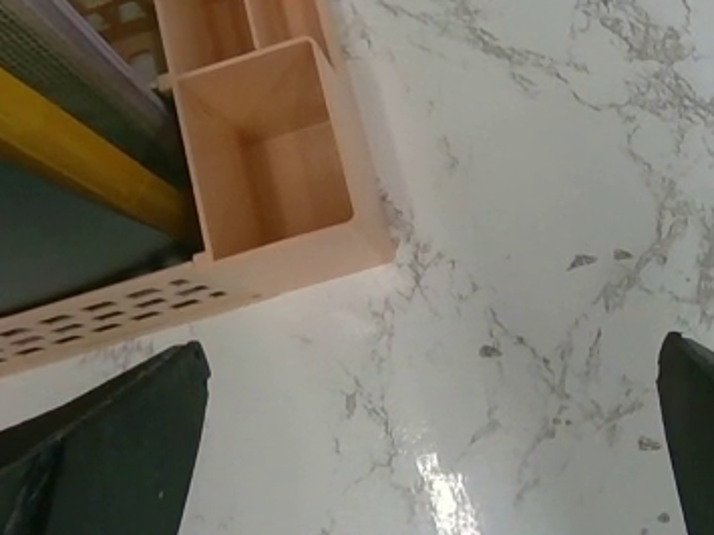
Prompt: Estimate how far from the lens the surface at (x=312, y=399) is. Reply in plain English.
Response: I'd estimate 15.6 in.

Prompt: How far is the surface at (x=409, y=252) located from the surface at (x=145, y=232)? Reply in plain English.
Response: Straight line: 5.6 in.

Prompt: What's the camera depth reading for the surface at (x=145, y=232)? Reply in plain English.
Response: The surface at (x=145, y=232) sits about 11.7 in away.

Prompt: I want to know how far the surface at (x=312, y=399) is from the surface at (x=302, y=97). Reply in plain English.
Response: Estimated: 5.8 in.

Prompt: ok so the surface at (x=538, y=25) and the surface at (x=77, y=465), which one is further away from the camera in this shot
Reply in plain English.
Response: The farther one is the surface at (x=538, y=25).

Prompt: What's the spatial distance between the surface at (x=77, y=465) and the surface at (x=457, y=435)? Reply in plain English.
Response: Just about 11.6 in.

